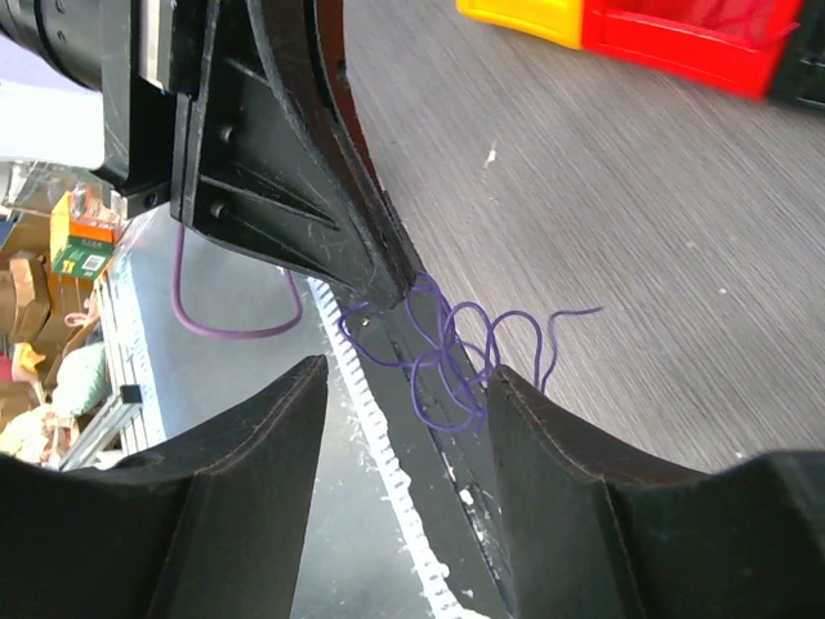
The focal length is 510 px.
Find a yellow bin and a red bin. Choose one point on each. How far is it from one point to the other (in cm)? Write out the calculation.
Yellow bin: pixel (562, 22), depth ≈ 33.6 cm
Red bin: pixel (719, 44), depth ≈ 27.1 cm
Gap across the image ≈ 8.2 cm
Depth gap = 33.6 - 27.1 = 6.5 cm
Straight-line distance = √(gap across the image² + depth gap²) = √(8.2² + 6.5²) = 10.5 cm
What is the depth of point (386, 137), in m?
0.480
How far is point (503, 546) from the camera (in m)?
0.367
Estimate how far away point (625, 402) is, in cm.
32.5
